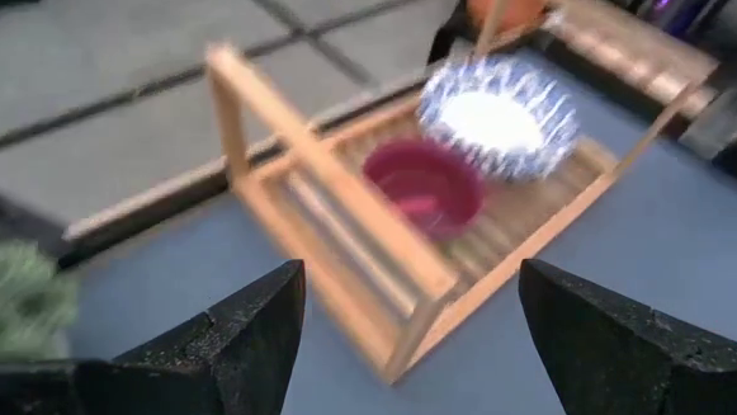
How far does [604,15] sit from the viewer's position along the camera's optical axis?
0.447m

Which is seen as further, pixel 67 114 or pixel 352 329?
pixel 67 114

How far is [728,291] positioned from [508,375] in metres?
0.306

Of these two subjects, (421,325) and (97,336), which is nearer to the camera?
(421,325)

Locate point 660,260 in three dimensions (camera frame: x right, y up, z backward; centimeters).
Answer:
(34.5, -6.3, -47.5)

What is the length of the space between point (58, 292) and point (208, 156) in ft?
5.132

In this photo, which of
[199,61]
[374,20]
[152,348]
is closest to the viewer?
[152,348]

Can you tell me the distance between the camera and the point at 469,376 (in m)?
0.362

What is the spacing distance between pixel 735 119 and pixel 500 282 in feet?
1.610

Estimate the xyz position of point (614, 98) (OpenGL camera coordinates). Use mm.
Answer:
(405, 179, -663)

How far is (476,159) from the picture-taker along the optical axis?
1.436 ft

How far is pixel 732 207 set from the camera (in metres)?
0.551

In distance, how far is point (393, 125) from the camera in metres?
0.536

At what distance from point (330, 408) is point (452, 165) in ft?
0.864

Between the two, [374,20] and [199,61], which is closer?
[199,61]

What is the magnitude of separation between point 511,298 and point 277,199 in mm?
264

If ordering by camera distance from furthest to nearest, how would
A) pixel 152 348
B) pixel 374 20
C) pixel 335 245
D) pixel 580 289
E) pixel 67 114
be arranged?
1. pixel 374 20
2. pixel 67 114
3. pixel 335 245
4. pixel 580 289
5. pixel 152 348

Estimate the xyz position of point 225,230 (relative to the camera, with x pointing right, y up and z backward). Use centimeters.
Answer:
(-14.3, -2.3, -41.2)

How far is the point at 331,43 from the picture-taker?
8.047ft

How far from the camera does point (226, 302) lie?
80 mm

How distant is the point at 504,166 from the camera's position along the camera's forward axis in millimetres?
439

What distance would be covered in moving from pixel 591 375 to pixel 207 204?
40.7cm

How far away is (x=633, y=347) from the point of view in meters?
0.065
